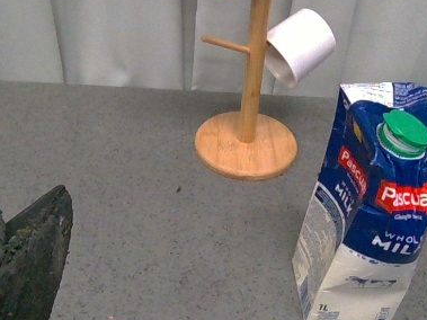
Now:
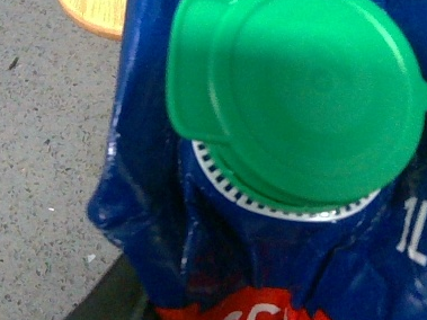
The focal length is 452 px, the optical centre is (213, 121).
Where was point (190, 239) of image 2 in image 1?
moved
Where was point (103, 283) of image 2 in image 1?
on the gripper
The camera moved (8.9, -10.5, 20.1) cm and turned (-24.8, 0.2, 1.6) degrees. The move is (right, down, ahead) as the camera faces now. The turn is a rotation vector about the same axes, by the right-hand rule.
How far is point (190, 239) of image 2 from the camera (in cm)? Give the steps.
Match in image 1: it moved, so can't triangulate
Depth ~ 6.5 cm
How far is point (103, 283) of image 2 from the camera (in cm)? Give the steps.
Match in image 1: it moves with the camera, so can't triangulate
Depth ~ 7.0 cm
